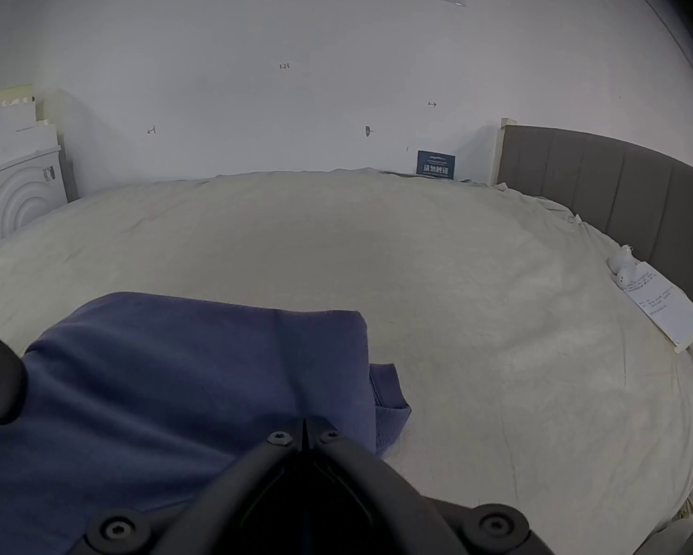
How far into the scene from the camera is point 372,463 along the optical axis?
2.56 inches

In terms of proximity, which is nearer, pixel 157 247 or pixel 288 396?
pixel 288 396

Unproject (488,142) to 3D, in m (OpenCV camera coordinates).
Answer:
(0.675, -0.635, 1.053)

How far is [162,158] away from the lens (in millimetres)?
980

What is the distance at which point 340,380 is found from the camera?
0.368ft

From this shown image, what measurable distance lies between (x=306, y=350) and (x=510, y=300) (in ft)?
0.769

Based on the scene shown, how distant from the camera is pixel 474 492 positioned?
0.316 ft

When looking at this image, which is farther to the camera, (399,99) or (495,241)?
(399,99)

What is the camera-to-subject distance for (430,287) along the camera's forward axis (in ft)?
0.843

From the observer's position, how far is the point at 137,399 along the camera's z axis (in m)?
0.091

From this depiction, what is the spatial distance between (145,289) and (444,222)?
1.439 feet

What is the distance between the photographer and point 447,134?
1040mm

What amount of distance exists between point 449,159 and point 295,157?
0.676 meters

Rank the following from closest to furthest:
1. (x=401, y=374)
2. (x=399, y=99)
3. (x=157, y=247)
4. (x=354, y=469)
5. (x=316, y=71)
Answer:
(x=354, y=469) < (x=401, y=374) < (x=157, y=247) < (x=316, y=71) < (x=399, y=99)

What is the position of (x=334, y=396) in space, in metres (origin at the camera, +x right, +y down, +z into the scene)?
(-0.004, 0.051, 0.107)

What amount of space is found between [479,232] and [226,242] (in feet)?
1.274

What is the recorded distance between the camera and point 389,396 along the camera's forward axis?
0.437 ft

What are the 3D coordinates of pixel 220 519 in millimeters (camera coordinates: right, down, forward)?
(-26, 53, 37)

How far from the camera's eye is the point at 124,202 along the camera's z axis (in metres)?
0.577

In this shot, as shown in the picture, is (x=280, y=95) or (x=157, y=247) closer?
(x=157, y=247)

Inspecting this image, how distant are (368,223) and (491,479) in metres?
0.351

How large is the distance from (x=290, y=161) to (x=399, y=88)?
56.9cm

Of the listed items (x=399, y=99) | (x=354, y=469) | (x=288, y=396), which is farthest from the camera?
(x=399, y=99)
